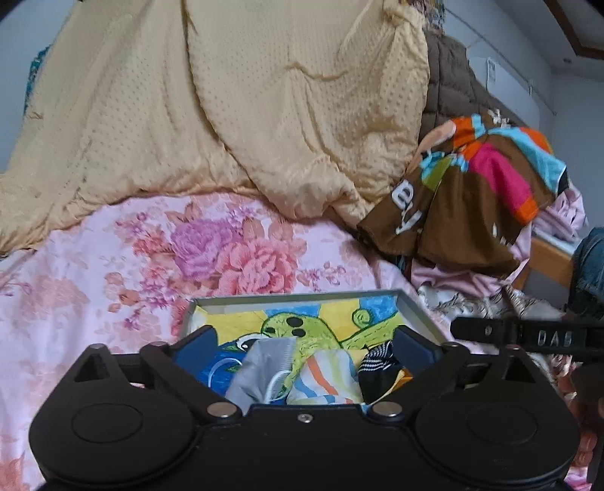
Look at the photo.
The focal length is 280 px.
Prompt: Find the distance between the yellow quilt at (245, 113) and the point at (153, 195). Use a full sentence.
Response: Measured point to point, the yellow quilt at (245, 113) and the point at (153, 195) are 12.6 in apart.

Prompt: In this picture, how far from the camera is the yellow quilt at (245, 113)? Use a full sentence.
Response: In this image, the depth of the yellow quilt at (245, 113) is roughly 25.1 in.

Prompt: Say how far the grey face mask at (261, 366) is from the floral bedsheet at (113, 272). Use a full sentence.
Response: The straight-line distance between the grey face mask at (261, 366) and the floral bedsheet at (113, 272) is 11.8 in.

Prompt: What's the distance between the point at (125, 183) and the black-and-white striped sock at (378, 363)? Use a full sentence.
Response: The 3D distance between the point at (125, 183) and the black-and-white striped sock at (378, 363) comes to 20.9 in.

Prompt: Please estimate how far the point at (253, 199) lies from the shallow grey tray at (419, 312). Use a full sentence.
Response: The point at (253, 199) and the shallow grey tray at (419, 312) are 15.3 in apart.

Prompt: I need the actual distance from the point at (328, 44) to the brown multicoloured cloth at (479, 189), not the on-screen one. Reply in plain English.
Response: Straight-line distance, the point at (328, 44) to the brown multicoloured cloth at (479, 189): 26.9 in.

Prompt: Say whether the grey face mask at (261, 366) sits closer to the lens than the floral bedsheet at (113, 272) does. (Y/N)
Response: Y.

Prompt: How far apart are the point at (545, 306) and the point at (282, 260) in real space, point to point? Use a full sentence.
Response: The point at (282, 260) lies at a distance from the point at (545, 306) of about 19.5 in.

